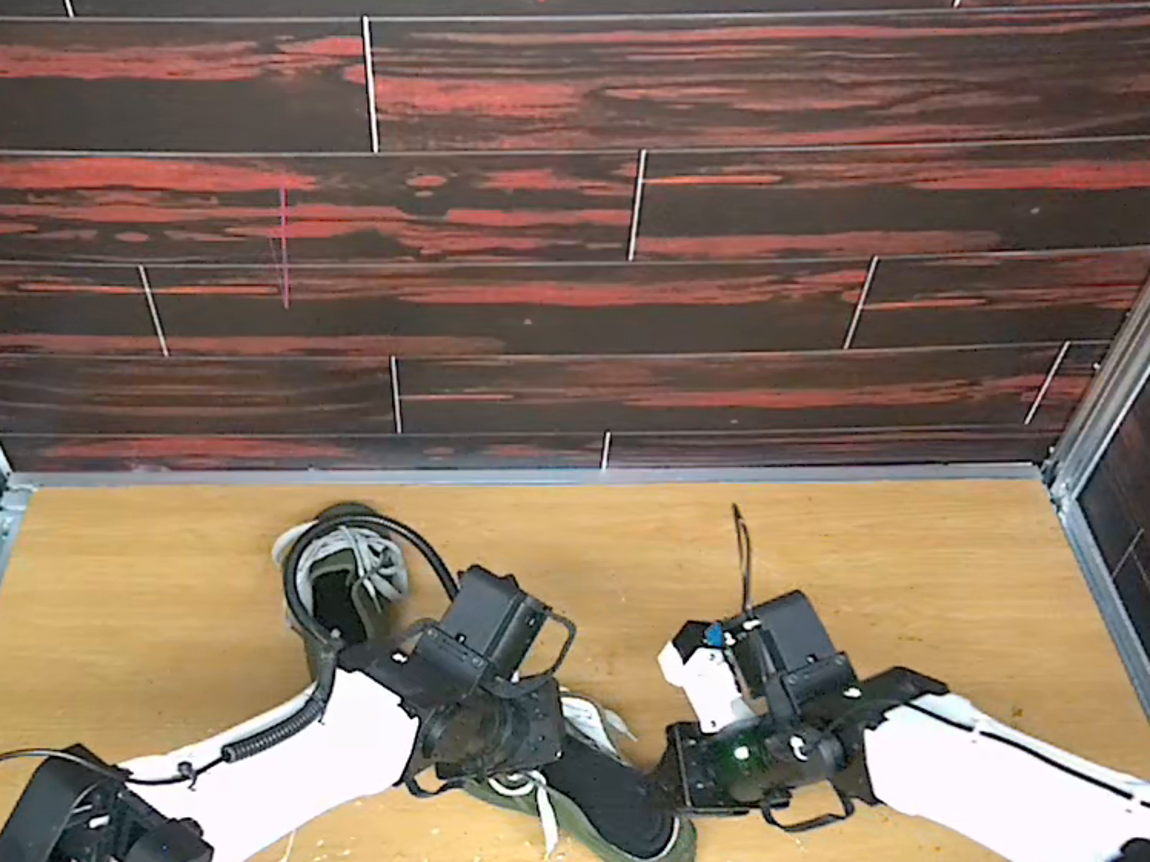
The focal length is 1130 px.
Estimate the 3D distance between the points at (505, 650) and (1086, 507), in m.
0.848
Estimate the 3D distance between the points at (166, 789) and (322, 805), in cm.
10.7
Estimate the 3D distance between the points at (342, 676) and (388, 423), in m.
0.593
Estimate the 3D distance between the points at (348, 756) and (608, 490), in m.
0.657
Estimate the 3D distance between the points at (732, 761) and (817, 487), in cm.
52.6
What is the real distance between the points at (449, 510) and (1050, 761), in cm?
73.6
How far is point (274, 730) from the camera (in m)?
0.582
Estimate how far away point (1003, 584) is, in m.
1.134
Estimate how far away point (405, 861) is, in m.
0.948
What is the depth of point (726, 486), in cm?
122.6
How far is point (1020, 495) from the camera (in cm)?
121.2
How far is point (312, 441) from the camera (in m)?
1.210
